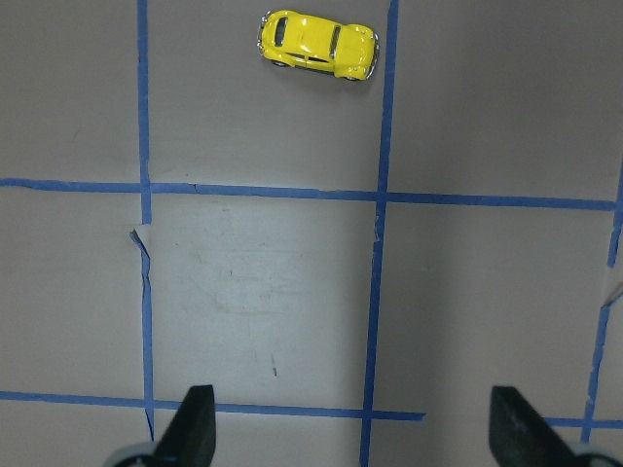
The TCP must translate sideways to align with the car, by three centimetres to the left.
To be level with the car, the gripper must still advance twenty-eight centimetres.
